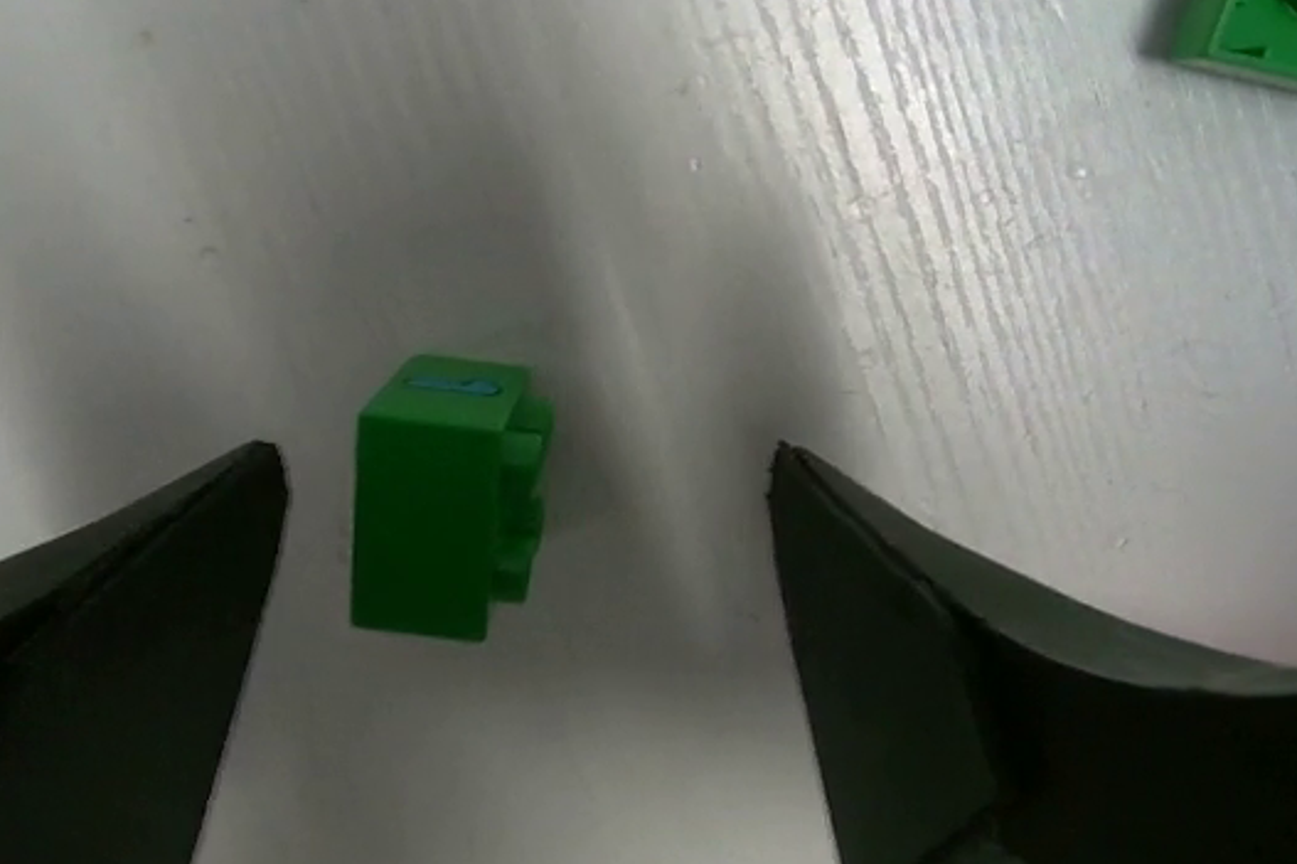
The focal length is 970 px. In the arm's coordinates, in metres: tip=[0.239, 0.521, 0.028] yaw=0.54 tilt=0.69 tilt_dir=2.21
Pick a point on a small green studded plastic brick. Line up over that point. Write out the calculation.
Small green studded plastic brick: at (454, 434)
Spot straight below the gripper: (526, 469)
Offset right in the picture ≈ -0.007 m
Offset up in the picture ≈ 0.012 m
Picture right, in the arm's axes = (cos(yaw), sin(yaw)) = (cos(0.54), sin(0.54)) = (0.858, 0.514)
Picture up, in the arm's axes = (-sin(yaw), cos(yaw)) = (-0.514, 0.858)
Move = offset right × picture right + offset up × picture up = -0.007 × (0.858, 0.514) + 0.012 × (-0.514, 0.858) = (-0.012, 0.007) m
New position = tip + move = (0.239, 0.521) + (-0.012, 0.007) = (0.227, 0.528) m
Length of the move = √((-0.012)² + 0.007²) = 0.014 m
Lined up to begin with (within 0.02 m)? 0.014 < 0.02, so yes
